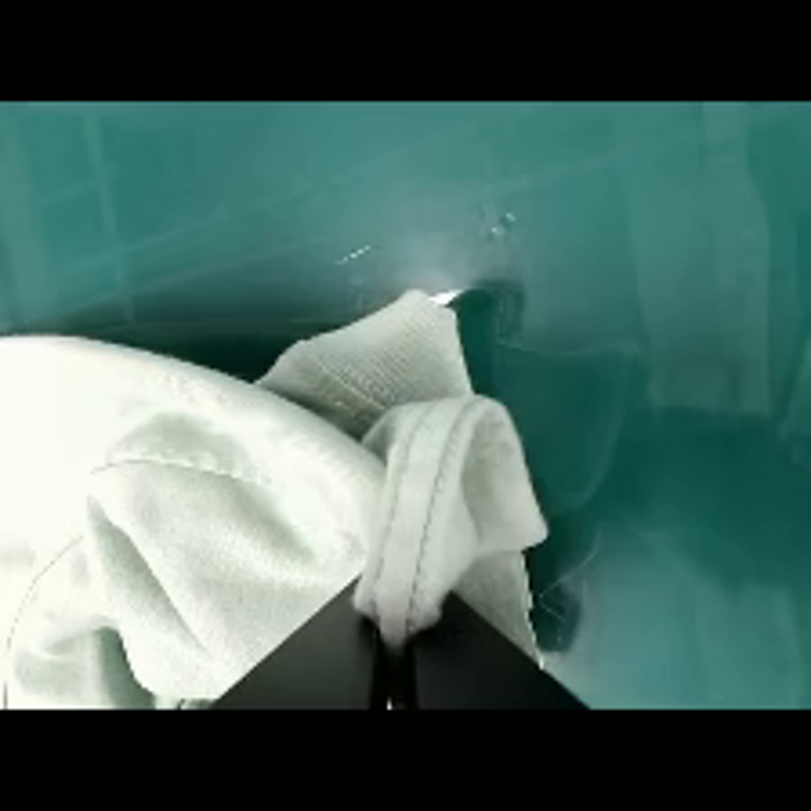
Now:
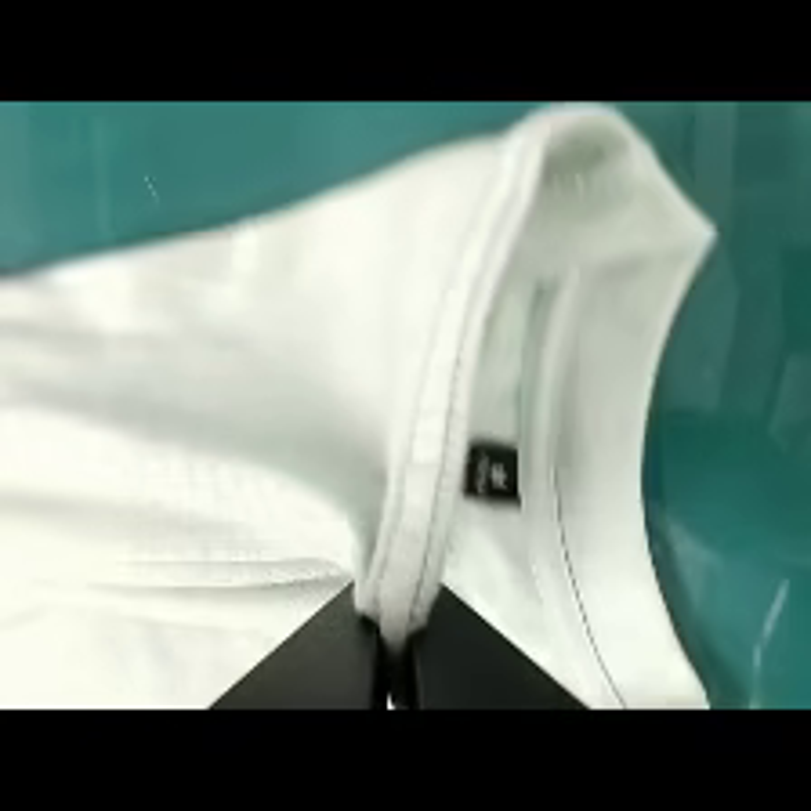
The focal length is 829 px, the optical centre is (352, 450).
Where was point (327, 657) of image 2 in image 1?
on the gripper
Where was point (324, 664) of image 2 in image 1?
on the gripper
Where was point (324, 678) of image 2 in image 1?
on the gripper
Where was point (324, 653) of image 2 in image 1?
on the gripper
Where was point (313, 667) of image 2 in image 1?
on the gripper
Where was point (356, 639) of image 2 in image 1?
on the gripper
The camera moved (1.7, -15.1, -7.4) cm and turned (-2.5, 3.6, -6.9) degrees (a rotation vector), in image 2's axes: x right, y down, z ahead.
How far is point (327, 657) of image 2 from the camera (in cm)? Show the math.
Same point in image 1: it moves with the camera, so can't triangulate
Estimated depth ≈ 14.4 cm
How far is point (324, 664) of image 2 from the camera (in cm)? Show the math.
Same point in image 1: it moves with the camera, so can't triangulate
Estimated depth ≈ 14.1 cm
